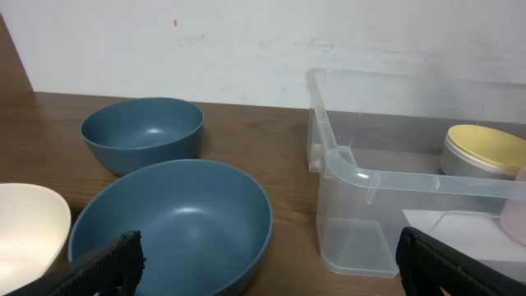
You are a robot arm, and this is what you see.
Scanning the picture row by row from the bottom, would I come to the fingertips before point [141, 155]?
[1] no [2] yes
[2]
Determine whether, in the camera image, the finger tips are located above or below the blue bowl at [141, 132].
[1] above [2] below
[2]
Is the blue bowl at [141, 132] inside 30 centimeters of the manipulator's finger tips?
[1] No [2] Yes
[1]
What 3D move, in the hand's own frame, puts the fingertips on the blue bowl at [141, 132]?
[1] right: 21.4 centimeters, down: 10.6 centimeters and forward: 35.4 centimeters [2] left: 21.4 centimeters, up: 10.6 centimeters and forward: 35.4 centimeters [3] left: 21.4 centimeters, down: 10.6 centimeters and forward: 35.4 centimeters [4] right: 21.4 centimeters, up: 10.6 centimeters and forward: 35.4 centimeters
[3]
